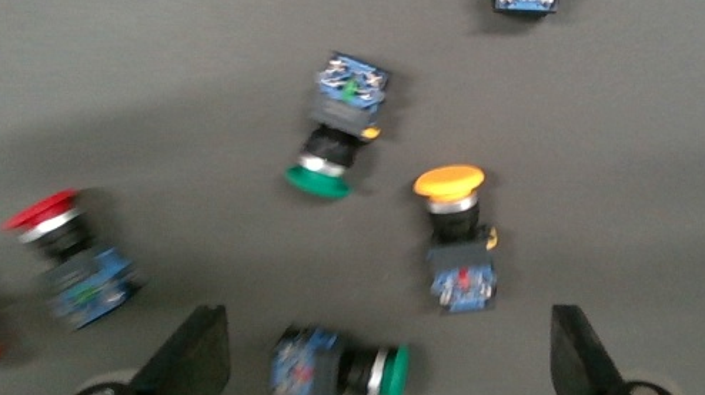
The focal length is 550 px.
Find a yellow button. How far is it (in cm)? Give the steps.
Position in the image: (447, 184)
Edges: (414, 188), (483, 178)
Apparent size = √((483 - 414)² + (188 - 178)²) = 70 px
Actual size ≈ 3.9 cm
Depth = focal length · actual size / apparent size = 550 · 3.9 / 70 = 30.6 cm
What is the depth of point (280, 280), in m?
0.348
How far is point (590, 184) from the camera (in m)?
0.331
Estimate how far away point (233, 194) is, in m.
0.342
